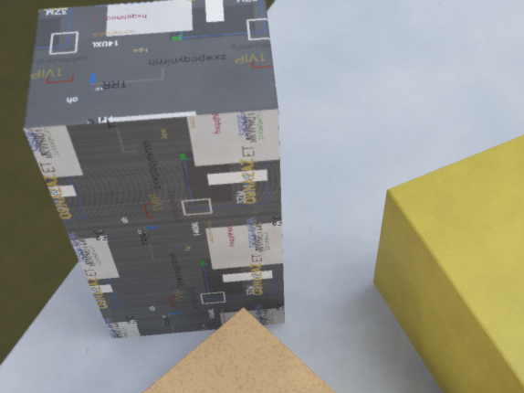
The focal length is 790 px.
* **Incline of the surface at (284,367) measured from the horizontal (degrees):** 0 degrees
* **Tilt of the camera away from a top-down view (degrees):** 37 degrees
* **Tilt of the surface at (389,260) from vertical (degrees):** 0 degrees
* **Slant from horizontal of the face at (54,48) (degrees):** 0 degrees
